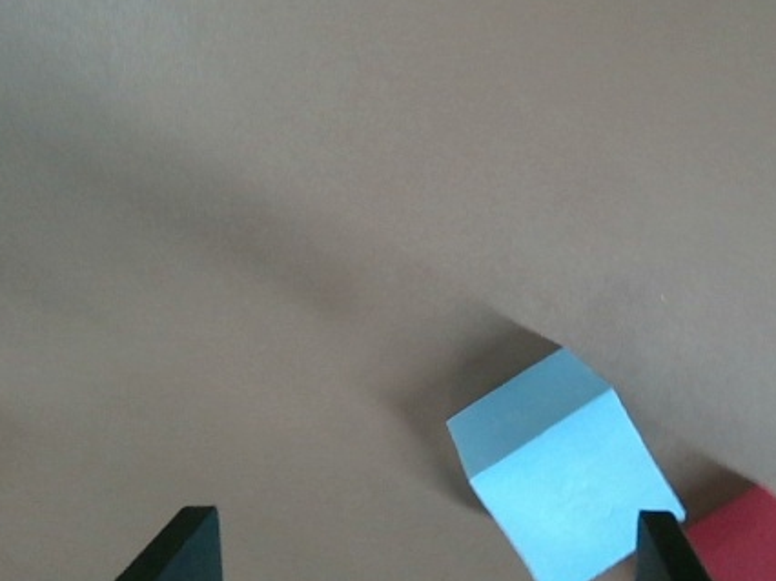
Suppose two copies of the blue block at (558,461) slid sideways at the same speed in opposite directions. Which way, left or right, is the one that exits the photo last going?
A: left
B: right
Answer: A: left
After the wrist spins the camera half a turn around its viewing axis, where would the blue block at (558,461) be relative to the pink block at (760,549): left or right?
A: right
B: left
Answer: A: right
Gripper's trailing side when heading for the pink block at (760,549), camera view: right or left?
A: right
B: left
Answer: B: left
